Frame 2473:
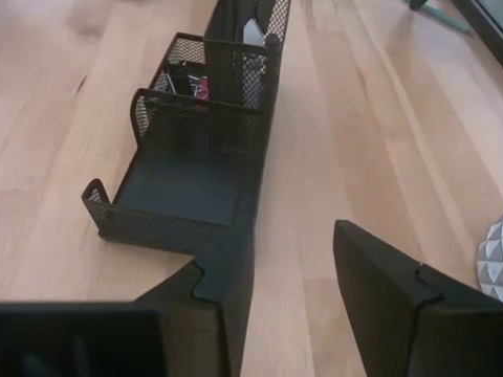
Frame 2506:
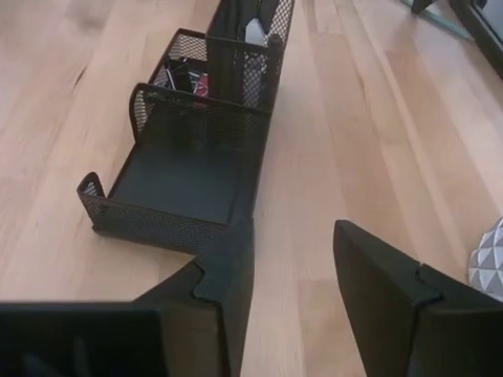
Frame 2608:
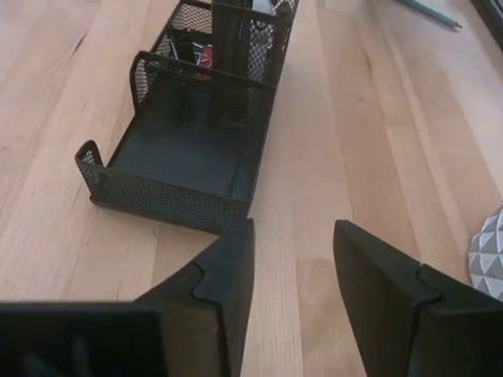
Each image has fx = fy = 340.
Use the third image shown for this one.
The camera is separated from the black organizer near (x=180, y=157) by 257 millimetres.
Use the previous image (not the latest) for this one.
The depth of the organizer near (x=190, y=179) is 266 millimetres.
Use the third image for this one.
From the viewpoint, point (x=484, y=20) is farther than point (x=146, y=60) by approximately 191 millimetres.
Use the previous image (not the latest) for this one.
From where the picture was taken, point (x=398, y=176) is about 296 millimetres away.
